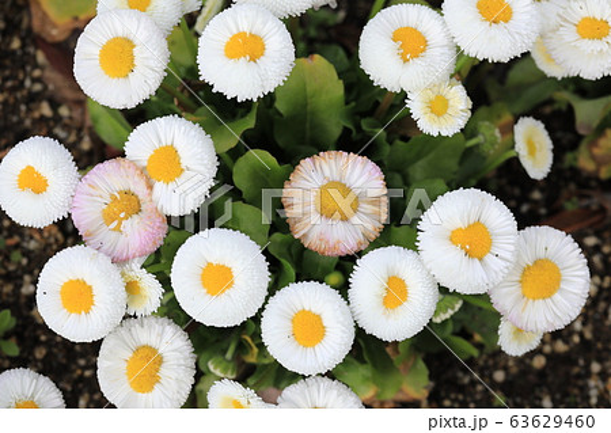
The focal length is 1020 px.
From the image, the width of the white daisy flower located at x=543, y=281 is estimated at 0.033 metres.
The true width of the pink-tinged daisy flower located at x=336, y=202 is 0.033 metres.
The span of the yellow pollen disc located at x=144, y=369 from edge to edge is 0.010 metres.
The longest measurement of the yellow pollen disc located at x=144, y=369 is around 0.015 metres.
